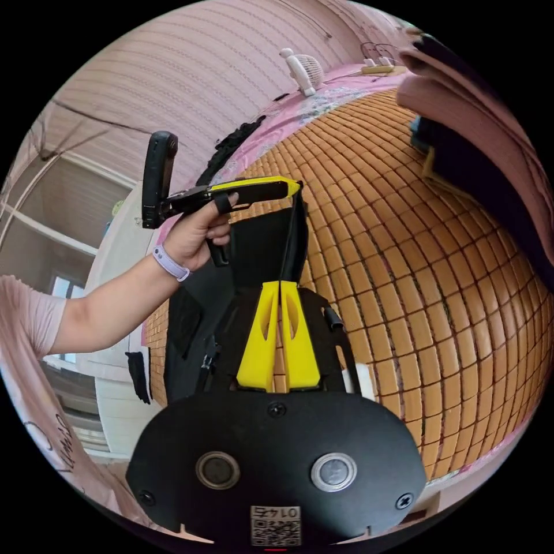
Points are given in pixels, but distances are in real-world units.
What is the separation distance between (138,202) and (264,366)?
213.4cm

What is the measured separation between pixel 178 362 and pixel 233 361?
551 mm

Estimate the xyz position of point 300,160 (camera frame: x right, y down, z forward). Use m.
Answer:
(0.065, -0.317, 0.346)

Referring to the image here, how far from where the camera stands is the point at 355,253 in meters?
0.210

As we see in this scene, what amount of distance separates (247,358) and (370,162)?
358 mm

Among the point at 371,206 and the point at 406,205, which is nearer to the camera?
the point at 406,205

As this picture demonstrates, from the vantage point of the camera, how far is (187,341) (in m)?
0.435

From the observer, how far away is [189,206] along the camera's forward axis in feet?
0.588

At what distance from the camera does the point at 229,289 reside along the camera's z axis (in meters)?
0.370

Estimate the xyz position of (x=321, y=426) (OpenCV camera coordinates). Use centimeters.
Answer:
(1.4, 4.5, 3.8)

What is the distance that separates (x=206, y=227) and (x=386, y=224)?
0.248 meters

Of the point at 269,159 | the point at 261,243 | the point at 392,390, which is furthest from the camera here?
the point at 269,159

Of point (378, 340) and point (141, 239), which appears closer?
point (378, 340)

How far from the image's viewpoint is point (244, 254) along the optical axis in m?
0.371

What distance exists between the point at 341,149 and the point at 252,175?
32.2 cm

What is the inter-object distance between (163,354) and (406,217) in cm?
90.3

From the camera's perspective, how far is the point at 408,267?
0.160m

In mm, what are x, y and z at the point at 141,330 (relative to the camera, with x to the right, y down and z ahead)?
(-1075, 375, 1002)

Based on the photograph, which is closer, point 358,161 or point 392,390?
point 392,390

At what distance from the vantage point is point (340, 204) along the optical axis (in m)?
0.244

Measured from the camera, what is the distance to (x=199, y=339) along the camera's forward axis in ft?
1.310

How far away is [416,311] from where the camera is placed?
14.4 cm

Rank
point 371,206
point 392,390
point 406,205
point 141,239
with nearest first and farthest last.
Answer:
point 392,390 < point 406,205 < point 371,206 < point 141,239
